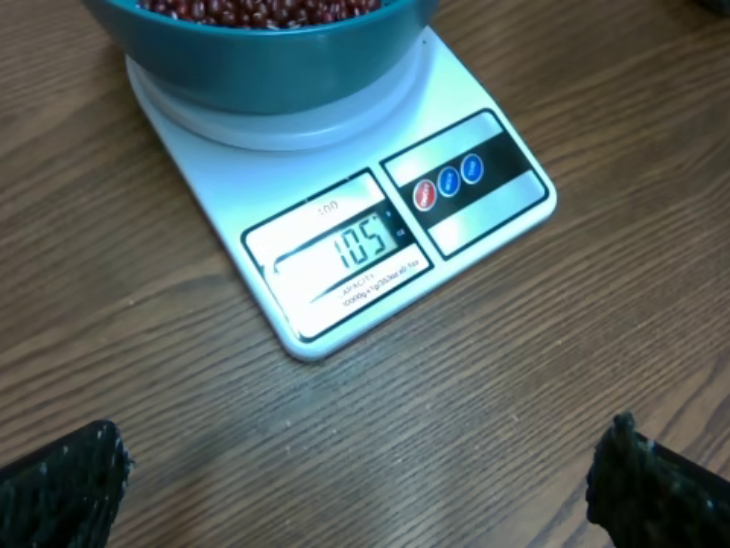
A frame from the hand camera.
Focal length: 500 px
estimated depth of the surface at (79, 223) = 9 inches
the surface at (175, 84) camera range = 7 inches
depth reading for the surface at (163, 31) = 6 inches
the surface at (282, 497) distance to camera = 8 inches
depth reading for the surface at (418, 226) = 9 inches
